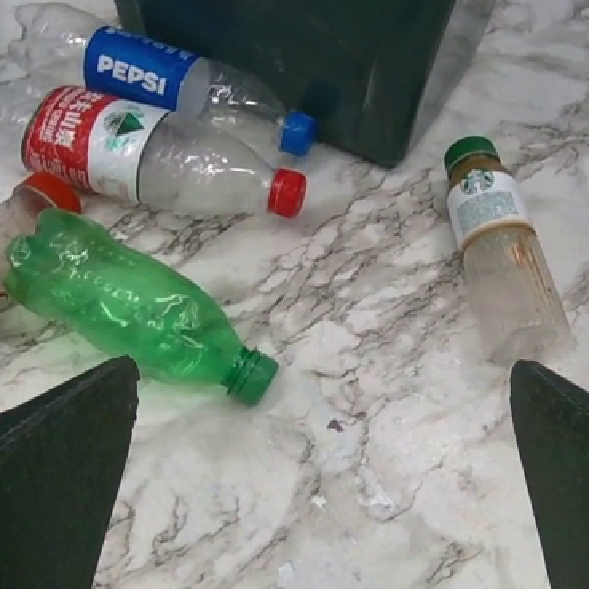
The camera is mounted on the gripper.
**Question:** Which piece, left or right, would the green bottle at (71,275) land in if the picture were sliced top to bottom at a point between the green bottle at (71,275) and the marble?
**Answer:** left

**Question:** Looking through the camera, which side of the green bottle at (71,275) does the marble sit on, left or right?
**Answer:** right

